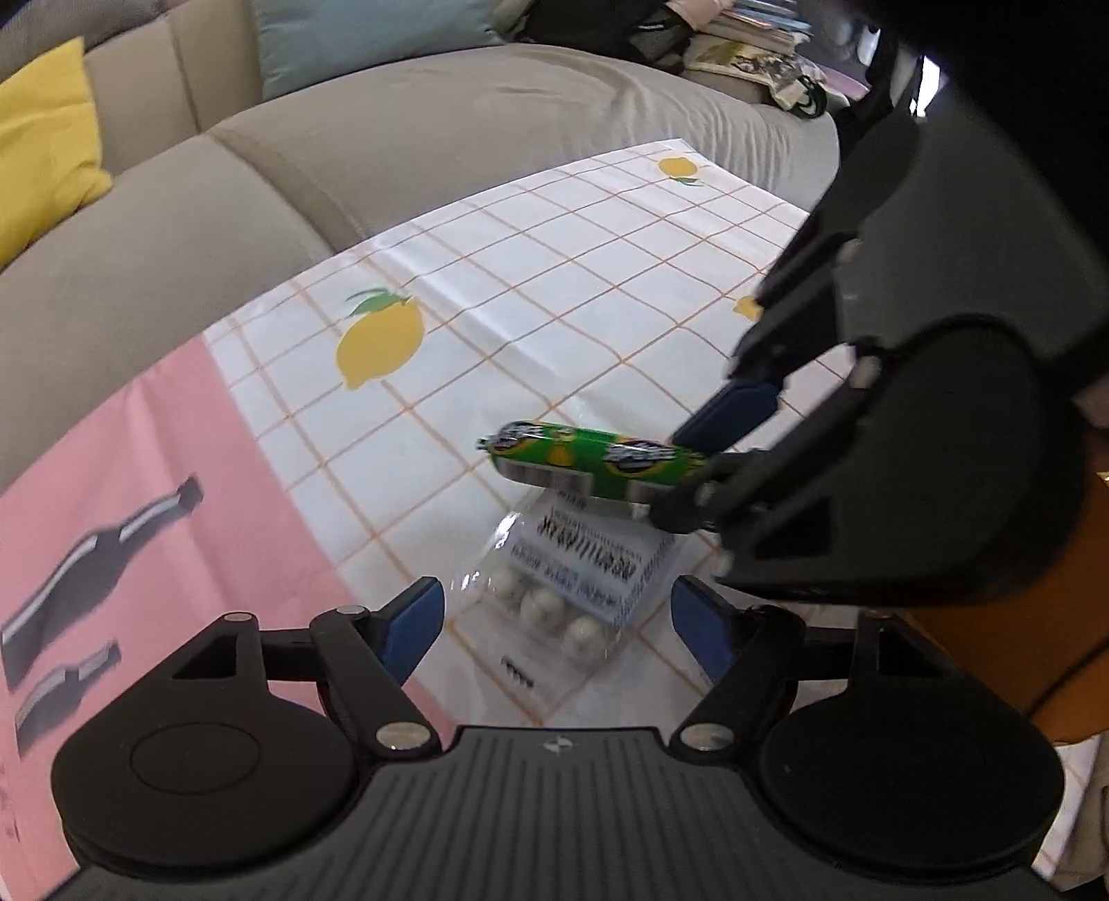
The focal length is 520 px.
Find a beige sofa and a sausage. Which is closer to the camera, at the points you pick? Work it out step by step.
Beige sofa: at (347, 153), depth ≈ 42.5 cm
Sausage: at (597, 461), depth ≈ 16.7 cm
Comparison: 16.7 < 42.5
Closer: sausage
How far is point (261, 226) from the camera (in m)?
0.360
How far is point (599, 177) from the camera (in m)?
0.400
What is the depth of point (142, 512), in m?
0.197
